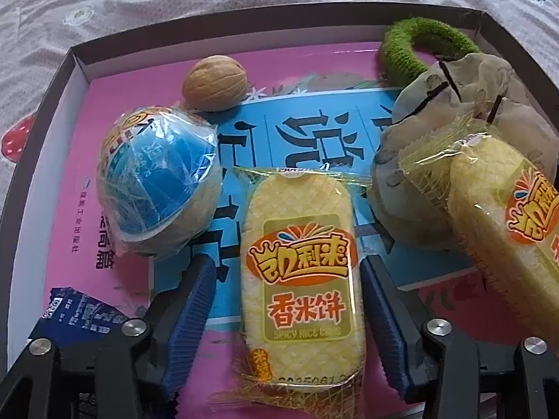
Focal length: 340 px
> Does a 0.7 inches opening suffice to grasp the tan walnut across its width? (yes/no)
No.
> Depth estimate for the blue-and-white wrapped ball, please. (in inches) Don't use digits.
Four inches.
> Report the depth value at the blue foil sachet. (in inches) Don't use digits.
Four inches.
